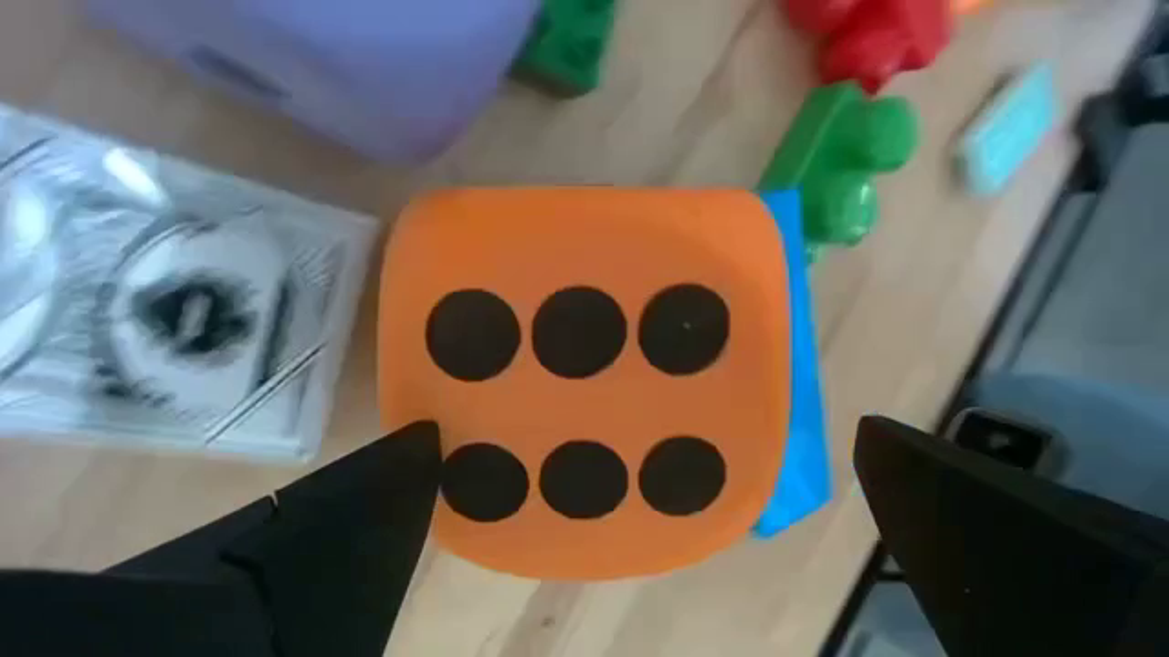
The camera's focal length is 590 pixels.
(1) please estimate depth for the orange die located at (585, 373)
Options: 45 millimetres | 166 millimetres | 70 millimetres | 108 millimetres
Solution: 108 millimetres
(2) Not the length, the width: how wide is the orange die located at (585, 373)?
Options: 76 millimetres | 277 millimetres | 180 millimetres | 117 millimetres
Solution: 76 millimetres
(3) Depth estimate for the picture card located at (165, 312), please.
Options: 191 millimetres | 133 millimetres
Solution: 133 millimetres
